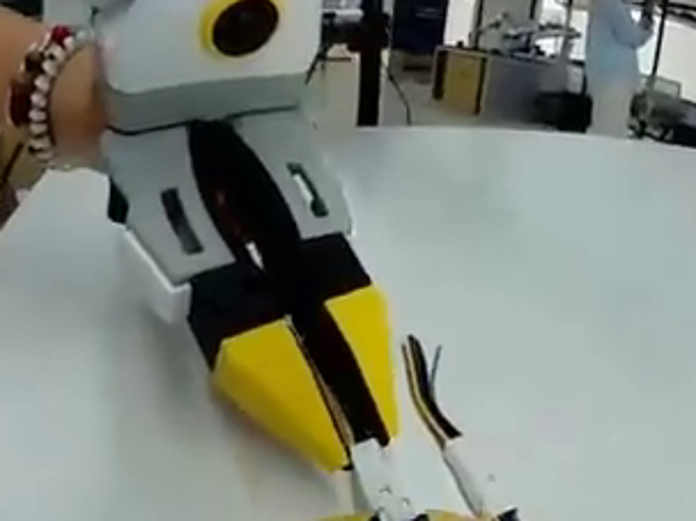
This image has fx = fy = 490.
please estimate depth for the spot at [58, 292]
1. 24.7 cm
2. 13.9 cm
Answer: 1. 24.7 cm
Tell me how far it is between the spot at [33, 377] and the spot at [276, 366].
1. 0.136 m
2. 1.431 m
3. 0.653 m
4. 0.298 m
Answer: 1. 0.136 m
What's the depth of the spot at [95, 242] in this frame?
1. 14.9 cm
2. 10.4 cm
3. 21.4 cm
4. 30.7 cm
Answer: 4. 30.7 cm
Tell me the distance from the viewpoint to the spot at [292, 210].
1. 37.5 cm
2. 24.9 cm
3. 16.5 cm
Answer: 3. 16.5 cm
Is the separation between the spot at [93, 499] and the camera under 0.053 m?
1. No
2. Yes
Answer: 1. No
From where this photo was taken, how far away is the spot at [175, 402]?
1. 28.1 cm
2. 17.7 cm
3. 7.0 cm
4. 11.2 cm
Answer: 2. 17.7 cm
